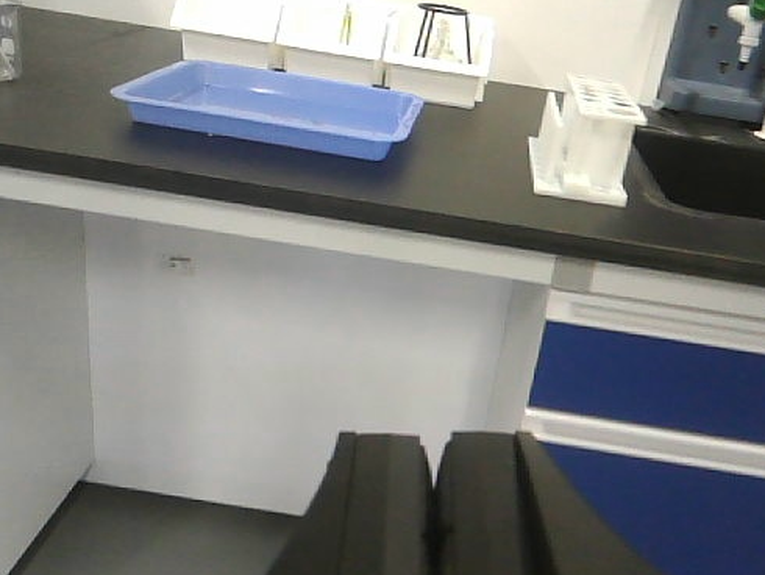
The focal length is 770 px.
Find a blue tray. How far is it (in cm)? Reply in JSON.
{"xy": [272, 103], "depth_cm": 102.7}
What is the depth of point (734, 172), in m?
1.231
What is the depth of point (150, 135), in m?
0.833
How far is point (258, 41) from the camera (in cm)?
114.1
